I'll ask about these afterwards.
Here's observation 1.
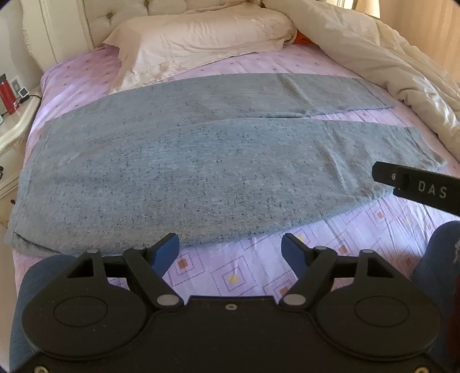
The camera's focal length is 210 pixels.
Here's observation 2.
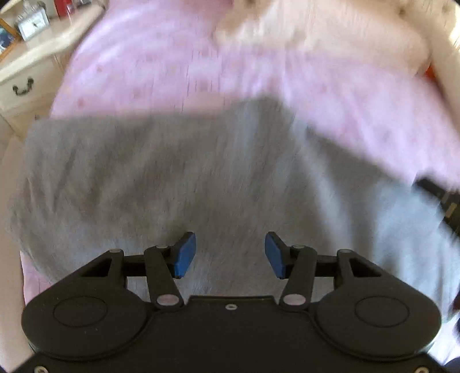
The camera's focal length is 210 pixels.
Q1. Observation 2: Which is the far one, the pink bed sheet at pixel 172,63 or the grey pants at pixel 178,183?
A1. The pink bed sheet

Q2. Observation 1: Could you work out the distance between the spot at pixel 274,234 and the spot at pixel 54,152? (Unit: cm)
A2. 41.3 centimeters

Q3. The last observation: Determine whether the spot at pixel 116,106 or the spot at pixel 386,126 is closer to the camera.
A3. The spot at pixel 116,106

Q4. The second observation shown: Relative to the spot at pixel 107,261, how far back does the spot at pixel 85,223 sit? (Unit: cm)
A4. 7.0 centimeters

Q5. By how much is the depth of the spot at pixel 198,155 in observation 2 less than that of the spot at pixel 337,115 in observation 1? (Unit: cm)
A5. 18.6 centimeters

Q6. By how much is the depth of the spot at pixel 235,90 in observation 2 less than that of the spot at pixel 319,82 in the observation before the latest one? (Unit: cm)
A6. 21.5 centimeters

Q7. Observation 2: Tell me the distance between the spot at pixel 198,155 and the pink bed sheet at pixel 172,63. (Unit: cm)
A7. 15.5 centimeters

